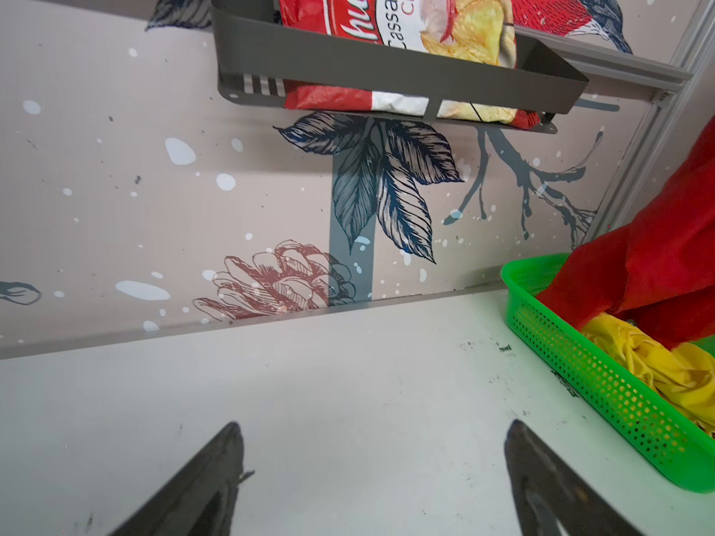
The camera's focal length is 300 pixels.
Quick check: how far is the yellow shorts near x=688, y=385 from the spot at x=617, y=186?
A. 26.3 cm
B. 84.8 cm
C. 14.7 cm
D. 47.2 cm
D
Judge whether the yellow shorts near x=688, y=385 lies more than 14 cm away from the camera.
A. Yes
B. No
A
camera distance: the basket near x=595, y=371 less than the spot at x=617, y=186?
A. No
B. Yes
B
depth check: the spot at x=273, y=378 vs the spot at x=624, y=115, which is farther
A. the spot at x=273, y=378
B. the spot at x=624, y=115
B
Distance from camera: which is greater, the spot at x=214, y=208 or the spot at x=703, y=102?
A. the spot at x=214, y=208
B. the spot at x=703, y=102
B
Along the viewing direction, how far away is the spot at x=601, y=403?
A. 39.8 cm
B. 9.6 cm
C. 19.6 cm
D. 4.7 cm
A
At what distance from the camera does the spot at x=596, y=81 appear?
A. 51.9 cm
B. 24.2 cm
A
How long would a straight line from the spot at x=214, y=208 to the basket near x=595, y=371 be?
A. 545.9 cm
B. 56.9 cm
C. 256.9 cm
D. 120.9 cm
B
